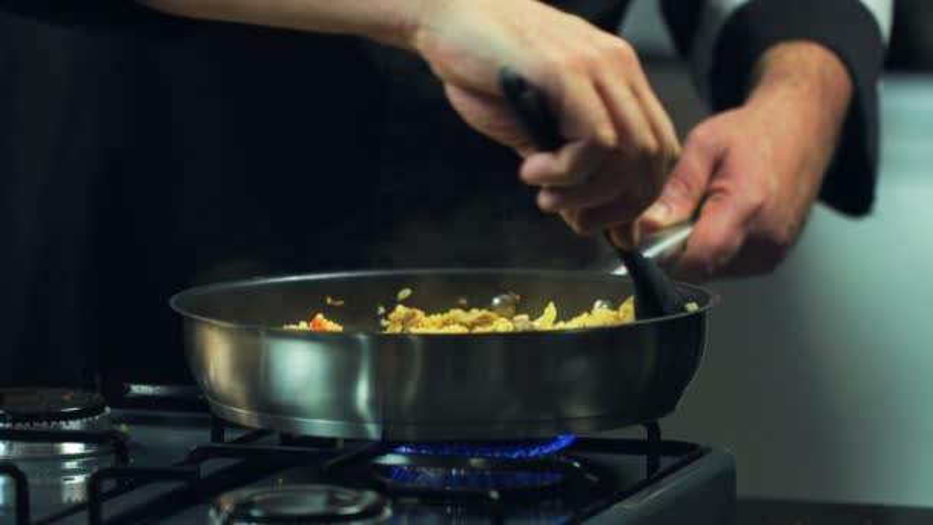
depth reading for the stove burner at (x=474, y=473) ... 114.5 cm
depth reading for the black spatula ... 116.6 cm
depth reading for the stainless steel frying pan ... 109.6 cm
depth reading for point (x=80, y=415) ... 121.4 cm
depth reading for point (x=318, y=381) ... 111.4 cm
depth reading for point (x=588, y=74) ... 116.5 cm
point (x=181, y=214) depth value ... 169.3 cm
